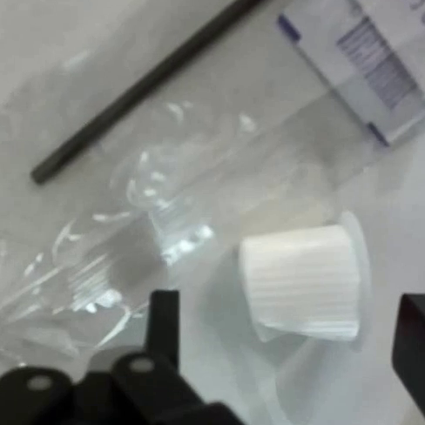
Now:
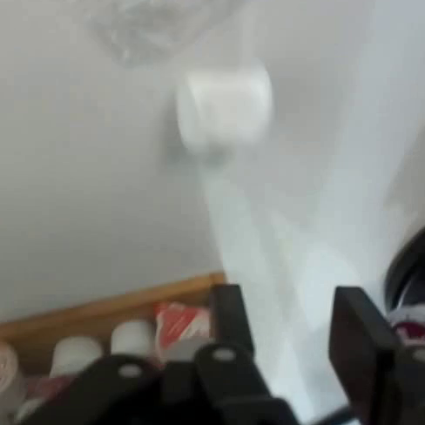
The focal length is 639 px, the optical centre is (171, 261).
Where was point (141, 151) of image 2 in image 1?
out of view
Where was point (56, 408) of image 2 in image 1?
on the gripper
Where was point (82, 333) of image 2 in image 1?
out of view
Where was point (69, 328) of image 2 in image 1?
out of view
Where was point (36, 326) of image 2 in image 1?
out of view
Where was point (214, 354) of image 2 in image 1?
on the gripper
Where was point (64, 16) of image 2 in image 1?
out of view
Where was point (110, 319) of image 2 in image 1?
out of view
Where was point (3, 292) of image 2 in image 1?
out of view
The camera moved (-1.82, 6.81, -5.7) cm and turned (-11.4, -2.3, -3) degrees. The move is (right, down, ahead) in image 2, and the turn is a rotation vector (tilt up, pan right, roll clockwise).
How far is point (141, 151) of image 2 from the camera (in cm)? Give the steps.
Same point in image 1: out of view, so can't triangulate
Depth: about 27.0 cm
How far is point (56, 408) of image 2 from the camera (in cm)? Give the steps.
Same point in image 1: it moves with the camera, so can't triangulate
Depth: about 10.8 cm
